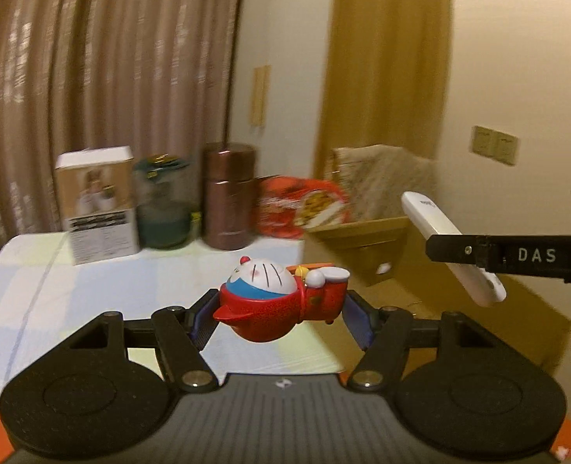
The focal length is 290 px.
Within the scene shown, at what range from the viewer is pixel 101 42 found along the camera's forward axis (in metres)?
0.903

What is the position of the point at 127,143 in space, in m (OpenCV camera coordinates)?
(-0.740, -0.413, 1.176)

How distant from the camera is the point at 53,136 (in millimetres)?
936

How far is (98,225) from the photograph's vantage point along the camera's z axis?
0.428 metres

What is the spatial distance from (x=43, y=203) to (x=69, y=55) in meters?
0.728

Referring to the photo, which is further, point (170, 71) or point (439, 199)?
point (170, 71)

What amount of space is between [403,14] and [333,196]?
601 millimetres

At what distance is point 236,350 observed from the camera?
0.342 meters

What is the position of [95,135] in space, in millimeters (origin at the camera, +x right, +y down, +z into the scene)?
(-875, -437, 1076)

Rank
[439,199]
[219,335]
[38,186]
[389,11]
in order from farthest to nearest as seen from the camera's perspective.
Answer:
[38,186], [439,199], [389,11], [219,335]

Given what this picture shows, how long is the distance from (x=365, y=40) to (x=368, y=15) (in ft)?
0.257

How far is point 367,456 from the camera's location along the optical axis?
3.8cm

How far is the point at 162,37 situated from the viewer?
1.024 metres

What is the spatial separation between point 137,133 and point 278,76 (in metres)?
0.749

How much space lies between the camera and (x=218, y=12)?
1.086m

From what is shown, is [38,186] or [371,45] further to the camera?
[38,186]

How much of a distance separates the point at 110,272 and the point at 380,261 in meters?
0.463

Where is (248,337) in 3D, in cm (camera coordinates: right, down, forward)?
(-1.7, 5.1, 13.2)

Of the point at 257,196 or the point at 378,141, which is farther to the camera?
the point at 378,141

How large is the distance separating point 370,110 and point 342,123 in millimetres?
99

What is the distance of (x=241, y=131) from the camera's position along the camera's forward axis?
118.9cm

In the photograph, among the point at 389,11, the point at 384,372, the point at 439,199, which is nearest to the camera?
the point at 384,372

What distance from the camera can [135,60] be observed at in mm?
1025
